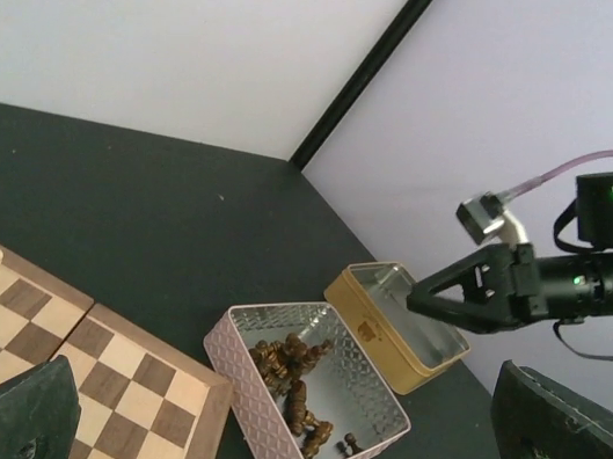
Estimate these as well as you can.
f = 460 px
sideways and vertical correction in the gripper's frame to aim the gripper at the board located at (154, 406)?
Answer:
left: 10.2 cm, down: 20.0 cm
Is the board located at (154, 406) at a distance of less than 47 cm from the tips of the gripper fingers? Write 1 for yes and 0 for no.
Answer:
1
